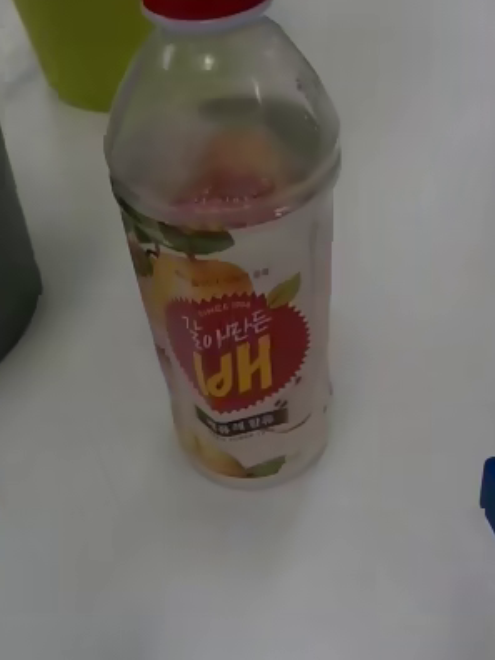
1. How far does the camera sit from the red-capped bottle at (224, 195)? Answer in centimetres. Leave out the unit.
17
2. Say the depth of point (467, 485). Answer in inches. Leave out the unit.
10
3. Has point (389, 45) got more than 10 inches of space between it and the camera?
Yes
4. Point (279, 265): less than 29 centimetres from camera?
Yes
